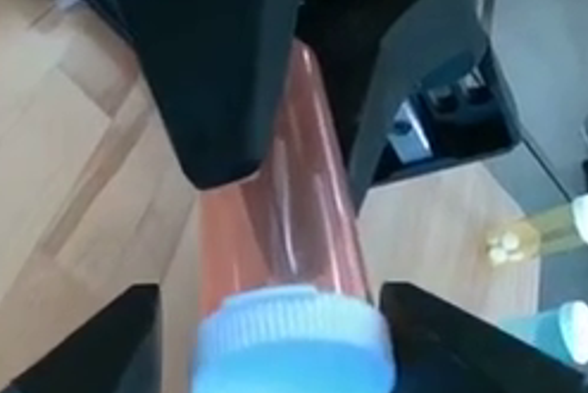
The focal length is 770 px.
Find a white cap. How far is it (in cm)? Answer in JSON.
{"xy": [294, 363], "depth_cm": 9.9}
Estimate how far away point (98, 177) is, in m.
0.459
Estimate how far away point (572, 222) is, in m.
0.407
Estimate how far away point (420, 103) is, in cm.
23.7
